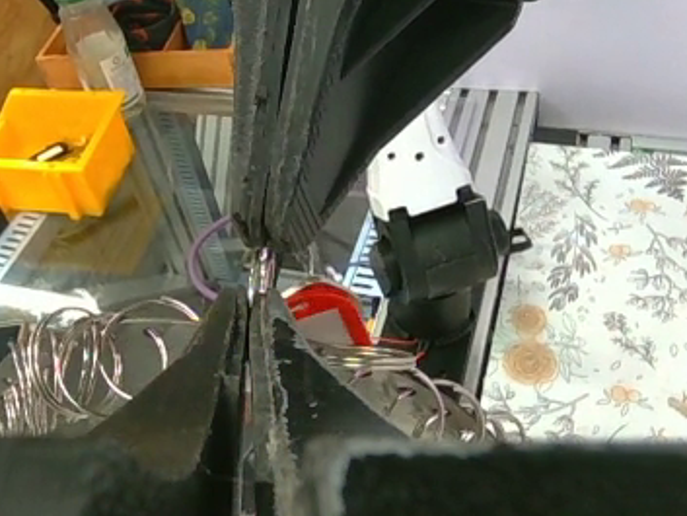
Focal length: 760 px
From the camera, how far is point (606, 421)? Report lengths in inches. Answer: 22.7 in
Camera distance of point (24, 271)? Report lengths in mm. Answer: 735 mm
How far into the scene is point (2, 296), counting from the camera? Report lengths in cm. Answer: 71.6 cm
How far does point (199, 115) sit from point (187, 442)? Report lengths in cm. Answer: 82.8 cm
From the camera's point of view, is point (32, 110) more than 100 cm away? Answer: no
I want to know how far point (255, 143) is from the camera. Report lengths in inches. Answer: 5.6 in
